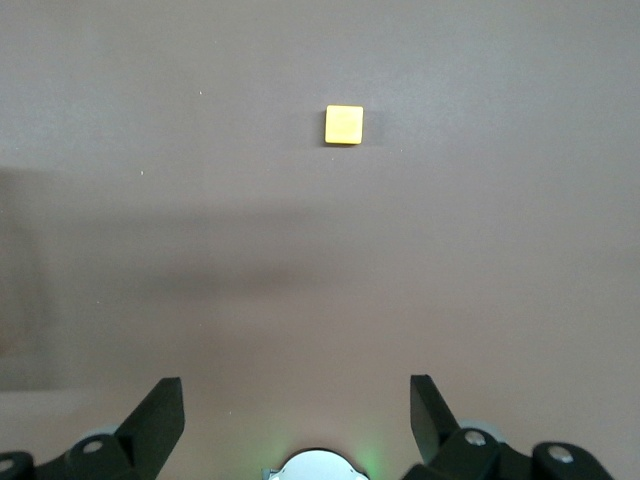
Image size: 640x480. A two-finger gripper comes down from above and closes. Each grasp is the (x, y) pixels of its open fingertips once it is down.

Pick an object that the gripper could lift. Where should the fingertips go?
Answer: [[320, 126], [367, 126]]

